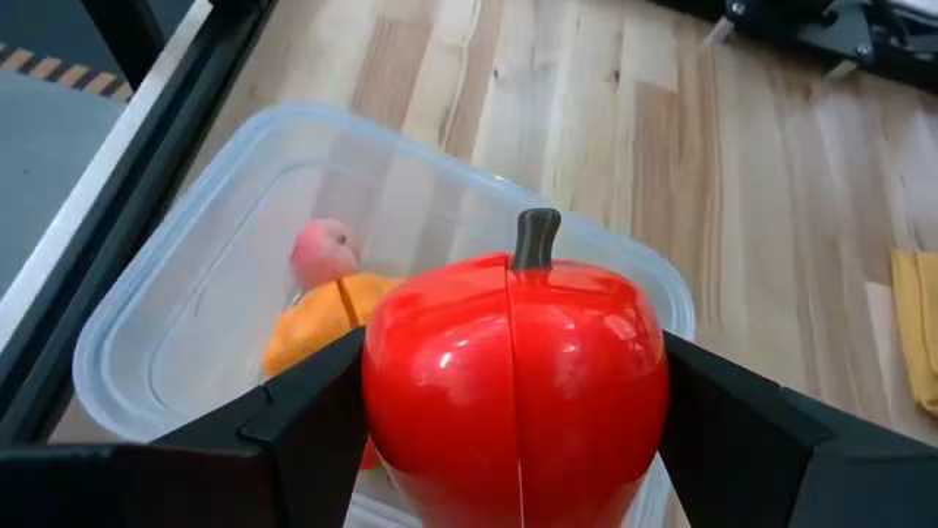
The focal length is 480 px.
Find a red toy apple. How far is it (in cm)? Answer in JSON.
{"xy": [516, 367], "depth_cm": 7.1}
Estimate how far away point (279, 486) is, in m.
0.060
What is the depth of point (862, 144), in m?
0.359
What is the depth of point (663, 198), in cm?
29.8
